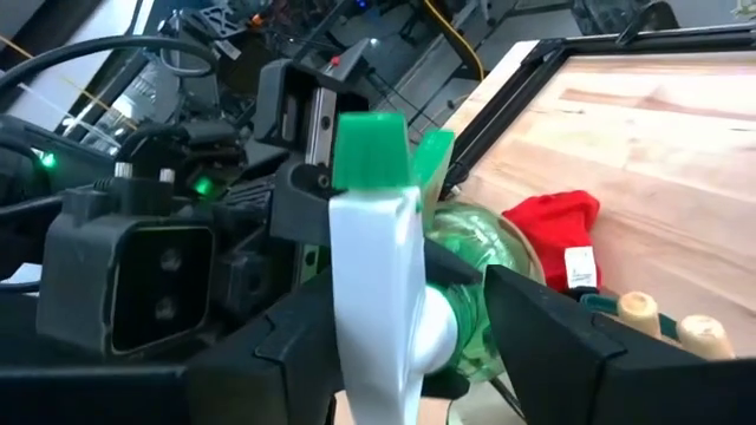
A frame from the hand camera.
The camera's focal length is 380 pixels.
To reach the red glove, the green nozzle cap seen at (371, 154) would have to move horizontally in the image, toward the right.
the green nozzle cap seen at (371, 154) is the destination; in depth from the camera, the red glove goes closer
